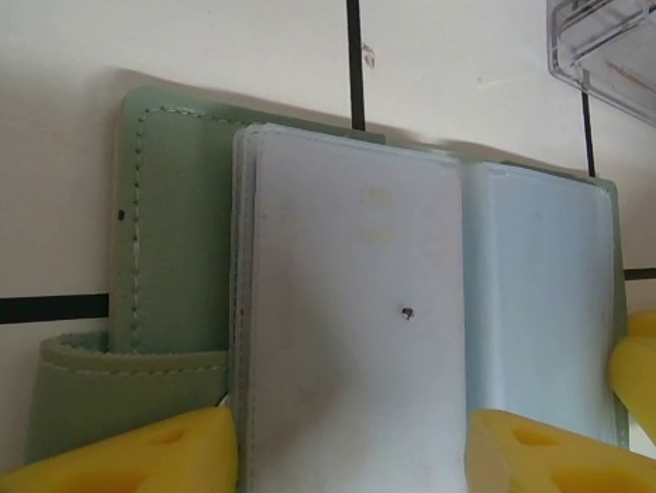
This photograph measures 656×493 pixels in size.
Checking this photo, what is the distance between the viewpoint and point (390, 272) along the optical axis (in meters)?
0.118

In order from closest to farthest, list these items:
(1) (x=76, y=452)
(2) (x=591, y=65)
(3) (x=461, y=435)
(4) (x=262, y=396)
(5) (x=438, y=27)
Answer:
(1) (x=76, y=452) < (4) (x=262, y=396) < (3) (x=461, y=435) < (5) (x=438, y=27) < (2) (x=591, y=65)

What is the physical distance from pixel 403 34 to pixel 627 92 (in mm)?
102

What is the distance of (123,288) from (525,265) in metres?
0.102

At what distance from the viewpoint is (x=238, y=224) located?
0.100 m

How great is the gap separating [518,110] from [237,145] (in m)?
0.099

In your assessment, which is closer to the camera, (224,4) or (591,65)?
(224,4)

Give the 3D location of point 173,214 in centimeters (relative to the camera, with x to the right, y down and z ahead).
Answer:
(-2.7, -0.6, 9.8)

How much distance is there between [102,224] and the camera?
96mm

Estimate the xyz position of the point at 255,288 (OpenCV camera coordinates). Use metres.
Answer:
(-0.013, 0.007, 0.099)

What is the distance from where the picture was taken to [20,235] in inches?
3.49

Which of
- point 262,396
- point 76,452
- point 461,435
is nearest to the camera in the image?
point 76,452

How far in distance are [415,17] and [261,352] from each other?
0.096 m

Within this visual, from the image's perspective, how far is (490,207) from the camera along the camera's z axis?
14.1 cm

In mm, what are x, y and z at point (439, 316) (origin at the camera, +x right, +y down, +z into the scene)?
(25, 16, 125)

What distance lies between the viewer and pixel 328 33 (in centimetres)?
12.6

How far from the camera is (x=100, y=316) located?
0.310 ft

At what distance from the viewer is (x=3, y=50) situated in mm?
89

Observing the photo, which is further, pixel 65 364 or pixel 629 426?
pixel 629 426

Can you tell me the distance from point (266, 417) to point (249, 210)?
0.037 m

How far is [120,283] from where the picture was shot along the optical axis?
93mm
